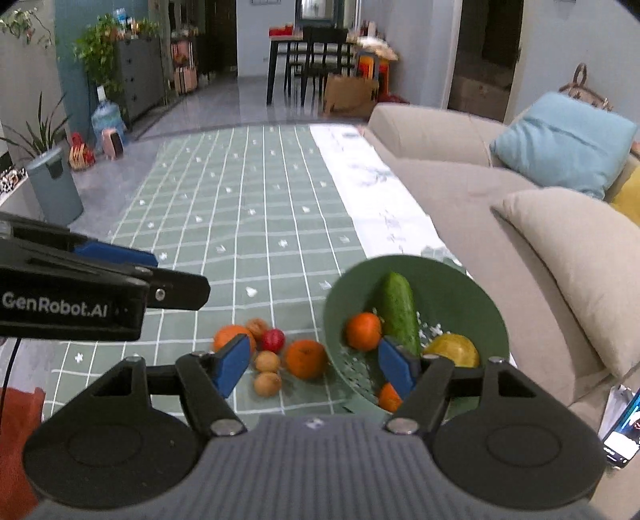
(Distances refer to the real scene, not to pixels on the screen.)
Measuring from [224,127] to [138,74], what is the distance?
133.2 cm

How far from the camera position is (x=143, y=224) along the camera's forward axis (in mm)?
499

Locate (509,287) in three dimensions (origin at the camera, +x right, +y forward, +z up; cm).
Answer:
(31.1, 41.3, -2.9)

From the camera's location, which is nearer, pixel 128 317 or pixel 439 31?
pixel 128 317

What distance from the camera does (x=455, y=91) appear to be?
258.1 cm

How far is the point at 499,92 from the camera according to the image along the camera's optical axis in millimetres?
2501

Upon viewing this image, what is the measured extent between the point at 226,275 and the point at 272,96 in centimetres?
325.0

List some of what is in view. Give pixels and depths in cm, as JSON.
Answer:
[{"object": "cucumber", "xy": [398, 314], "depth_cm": 30.6}, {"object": "yellow-green pear", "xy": [454, 350], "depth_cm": 26.7}, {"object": "green colander bowl", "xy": [460, 288], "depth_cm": 32.0}, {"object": "small red fruit", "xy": [273, 340], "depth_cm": 31.8}]

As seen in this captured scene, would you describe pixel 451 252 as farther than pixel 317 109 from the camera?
No

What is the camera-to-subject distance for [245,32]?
3.446m

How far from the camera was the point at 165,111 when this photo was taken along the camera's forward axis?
2.767m

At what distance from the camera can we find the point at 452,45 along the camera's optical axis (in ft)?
5.407

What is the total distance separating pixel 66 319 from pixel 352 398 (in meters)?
0.198

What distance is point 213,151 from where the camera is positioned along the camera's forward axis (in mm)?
743

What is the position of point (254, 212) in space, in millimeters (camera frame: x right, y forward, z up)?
(-112, 528, 103)

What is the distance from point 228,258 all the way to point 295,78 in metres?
3.836

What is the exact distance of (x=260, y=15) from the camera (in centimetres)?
327.4

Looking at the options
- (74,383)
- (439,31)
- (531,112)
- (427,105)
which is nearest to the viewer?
(74,383)
